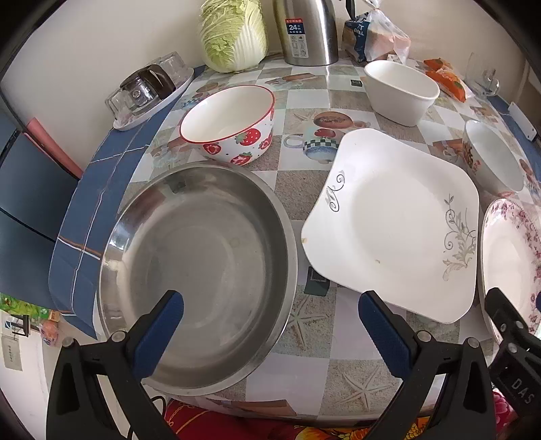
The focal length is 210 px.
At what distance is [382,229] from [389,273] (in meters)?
0.04

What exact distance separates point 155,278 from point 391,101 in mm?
359

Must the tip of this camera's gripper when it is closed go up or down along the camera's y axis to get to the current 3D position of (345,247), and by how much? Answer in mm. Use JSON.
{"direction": "up", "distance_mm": 22}

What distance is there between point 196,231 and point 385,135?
0.759 ft

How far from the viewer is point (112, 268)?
199 millimetres

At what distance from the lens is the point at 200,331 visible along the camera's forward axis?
0.17 meters

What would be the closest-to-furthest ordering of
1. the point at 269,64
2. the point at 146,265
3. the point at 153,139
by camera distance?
the point at 146,265, the point at 153,139, the point at 269,64

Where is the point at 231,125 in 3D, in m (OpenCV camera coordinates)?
(-0.055, -0.154, 0.266)

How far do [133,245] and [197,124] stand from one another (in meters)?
0.17

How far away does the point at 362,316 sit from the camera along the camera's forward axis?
97 mm

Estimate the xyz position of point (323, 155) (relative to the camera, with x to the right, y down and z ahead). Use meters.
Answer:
(0.062, -0.088, 0.222)

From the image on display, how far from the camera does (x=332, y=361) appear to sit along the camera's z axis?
0.459 feet

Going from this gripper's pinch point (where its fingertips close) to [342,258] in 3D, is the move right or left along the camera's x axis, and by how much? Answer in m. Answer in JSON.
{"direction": "right", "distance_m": 0.058}

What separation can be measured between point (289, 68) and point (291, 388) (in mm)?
514

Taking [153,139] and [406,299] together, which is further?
[153,139]

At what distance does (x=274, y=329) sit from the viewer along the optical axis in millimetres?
132

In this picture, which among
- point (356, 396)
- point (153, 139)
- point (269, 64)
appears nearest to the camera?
point (356, 396)

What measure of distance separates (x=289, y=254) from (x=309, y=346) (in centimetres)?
7.9

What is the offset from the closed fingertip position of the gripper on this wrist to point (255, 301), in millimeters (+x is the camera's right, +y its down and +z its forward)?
(-12, 25, 43)

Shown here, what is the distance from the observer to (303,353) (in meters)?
0.15

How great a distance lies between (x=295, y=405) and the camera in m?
0.13

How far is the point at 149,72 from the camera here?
30.1 centimetres

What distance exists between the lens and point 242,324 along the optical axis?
0.17 meters

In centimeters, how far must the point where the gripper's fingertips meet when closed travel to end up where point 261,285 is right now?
5.0

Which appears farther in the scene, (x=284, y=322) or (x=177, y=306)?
(x=284, y=322)

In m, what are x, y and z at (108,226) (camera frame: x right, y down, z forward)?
(-0.258, -0.010, 0.259)

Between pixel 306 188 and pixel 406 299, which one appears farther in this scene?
pixel 306 188
